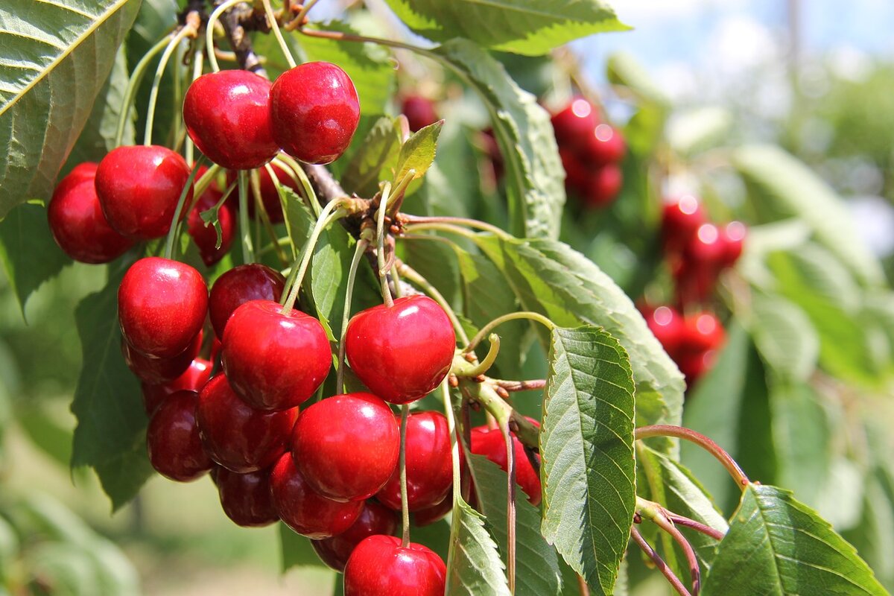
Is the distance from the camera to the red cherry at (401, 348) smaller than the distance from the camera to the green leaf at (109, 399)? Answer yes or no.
Yes
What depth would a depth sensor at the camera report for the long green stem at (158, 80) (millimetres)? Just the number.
319
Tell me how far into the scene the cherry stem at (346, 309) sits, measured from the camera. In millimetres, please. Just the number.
283
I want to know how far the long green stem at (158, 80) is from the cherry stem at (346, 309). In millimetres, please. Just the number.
85
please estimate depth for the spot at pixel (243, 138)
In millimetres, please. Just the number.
281
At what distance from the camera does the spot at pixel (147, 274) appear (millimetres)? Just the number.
280
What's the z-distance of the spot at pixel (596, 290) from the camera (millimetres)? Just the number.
331
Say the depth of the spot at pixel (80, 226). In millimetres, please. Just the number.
309
